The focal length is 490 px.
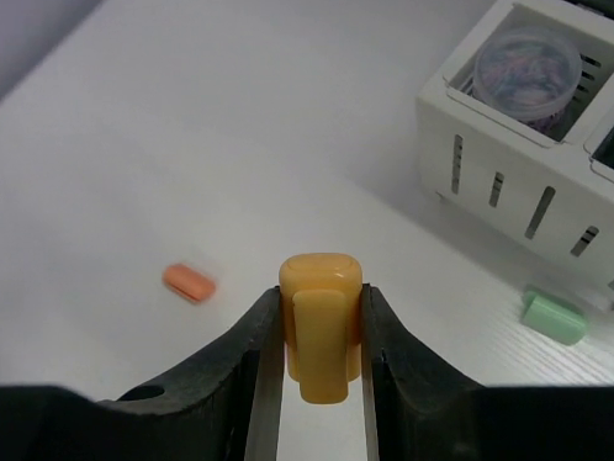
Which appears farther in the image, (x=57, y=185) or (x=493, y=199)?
(x=57, y=185)

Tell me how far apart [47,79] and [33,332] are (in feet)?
0.957

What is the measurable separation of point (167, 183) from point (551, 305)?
34.9 cm

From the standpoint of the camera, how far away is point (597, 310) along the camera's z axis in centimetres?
33.5

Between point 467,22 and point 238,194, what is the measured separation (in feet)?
0.895

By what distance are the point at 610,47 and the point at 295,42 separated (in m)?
0.308

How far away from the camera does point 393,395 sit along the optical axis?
0.236 feet

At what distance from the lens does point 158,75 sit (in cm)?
52.8

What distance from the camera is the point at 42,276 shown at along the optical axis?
466 mm

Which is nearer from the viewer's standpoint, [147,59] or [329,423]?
[329,423]

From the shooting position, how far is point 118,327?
1.398 ft

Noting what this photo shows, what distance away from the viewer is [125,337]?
1.381 ft

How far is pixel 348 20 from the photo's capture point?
0.494 meters

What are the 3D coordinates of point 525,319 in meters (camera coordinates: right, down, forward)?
(0.157, 0.064, 0.338)

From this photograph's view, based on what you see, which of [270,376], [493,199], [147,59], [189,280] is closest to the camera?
[270,376]

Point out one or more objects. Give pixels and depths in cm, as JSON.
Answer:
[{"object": "purple roll", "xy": [524, 58], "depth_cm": 28.7}, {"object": "orange stub", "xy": [189, 281], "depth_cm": 40.8}, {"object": "green stub", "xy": [555, 316], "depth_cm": 32.2}]

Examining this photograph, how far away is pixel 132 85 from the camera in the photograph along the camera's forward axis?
20.95 inches

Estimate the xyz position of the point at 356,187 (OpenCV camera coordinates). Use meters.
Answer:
(0.044, -0.037, 0.420)
